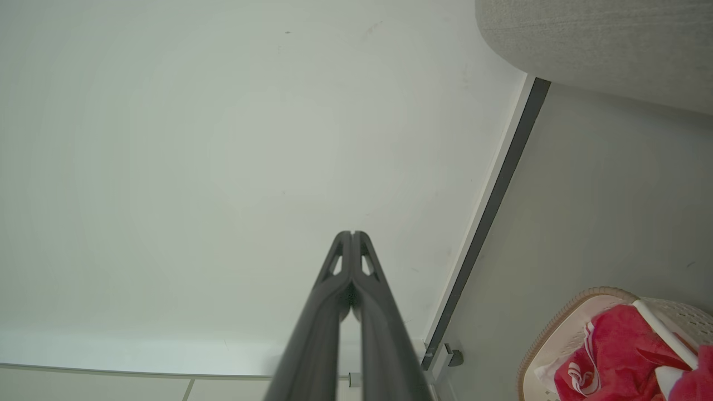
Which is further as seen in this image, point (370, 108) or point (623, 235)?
point (370, 108)

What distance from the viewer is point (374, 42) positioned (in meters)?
0.55

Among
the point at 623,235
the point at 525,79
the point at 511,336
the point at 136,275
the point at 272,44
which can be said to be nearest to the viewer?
the point at 623,235

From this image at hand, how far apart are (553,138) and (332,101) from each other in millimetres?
508

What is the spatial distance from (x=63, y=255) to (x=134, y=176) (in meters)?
0.41

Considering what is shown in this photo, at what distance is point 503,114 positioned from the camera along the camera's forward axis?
25.55 inches

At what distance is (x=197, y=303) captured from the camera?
0.92 m

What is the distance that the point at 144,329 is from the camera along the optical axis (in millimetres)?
968

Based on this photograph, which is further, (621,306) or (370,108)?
(370,108)

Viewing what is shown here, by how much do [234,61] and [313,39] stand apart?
0.17 m

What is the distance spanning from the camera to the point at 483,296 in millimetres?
844

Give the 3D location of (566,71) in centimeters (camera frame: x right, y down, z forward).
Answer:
(21.1, -15.0, 26.1)

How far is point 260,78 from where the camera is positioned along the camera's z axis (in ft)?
1.88

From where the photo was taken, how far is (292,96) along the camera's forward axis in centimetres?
59.7

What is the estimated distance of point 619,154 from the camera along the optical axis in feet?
1.49

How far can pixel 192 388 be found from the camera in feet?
2.85

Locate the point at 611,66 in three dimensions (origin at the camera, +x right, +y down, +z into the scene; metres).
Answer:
(0.201, -0.122, 0.200)

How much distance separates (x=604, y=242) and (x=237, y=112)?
0.79 meters

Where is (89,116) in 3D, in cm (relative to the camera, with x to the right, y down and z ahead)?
(-59.3, -23.6, 57.7)

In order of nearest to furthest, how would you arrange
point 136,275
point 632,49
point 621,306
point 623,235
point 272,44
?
1. point 632,49
2. point 621,306
3. point 623,235
4. point 272,44
5. point 136,275

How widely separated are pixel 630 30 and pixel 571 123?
493mm

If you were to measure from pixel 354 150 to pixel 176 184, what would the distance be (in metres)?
0.46

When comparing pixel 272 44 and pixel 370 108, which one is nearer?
pixel 272 44
